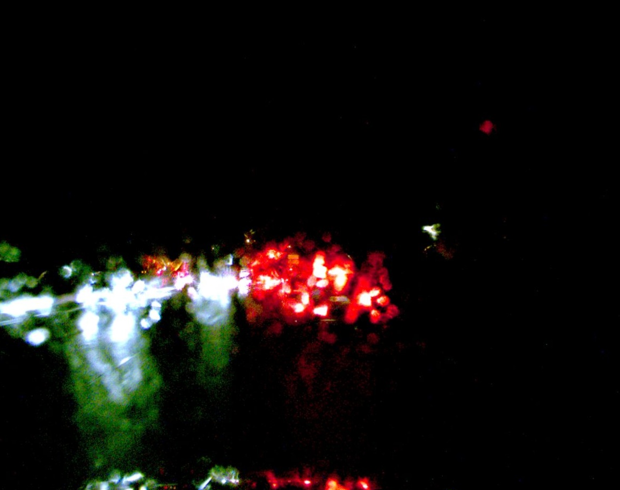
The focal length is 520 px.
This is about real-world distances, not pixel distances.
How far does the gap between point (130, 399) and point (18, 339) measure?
7.47 metres

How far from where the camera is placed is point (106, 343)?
11.7 meters

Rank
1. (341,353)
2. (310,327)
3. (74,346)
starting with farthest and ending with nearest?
(310,327), (74,346), (341,353)

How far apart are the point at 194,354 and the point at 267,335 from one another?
3.34 m

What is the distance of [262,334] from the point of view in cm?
1401

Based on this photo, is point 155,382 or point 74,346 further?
point 74,346

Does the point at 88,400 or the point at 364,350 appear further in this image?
the point at 364,350

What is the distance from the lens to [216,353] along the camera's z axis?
10287 mm

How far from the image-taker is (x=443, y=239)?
72.1 feet

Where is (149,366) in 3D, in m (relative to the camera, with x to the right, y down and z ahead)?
(-2.79, 2.06, 8.65)

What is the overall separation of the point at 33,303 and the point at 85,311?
11.5ft

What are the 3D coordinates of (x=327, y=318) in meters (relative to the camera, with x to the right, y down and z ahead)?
(0.39, 1.78, 12.91)

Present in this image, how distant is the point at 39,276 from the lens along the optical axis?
66.4 m

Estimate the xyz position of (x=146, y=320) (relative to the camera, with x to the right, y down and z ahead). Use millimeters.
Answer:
(-5759, 2576, 17599)

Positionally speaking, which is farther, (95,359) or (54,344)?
(54,344)

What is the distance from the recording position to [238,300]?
46783 mm

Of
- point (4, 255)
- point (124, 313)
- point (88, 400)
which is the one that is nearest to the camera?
point (88, 400)

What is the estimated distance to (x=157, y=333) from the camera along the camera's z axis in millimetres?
13603

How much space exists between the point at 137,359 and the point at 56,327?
22.9ft

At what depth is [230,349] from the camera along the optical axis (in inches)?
425

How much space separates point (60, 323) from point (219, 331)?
599 centimetres

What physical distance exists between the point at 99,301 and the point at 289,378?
17.4m

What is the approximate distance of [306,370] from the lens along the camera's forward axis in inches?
333
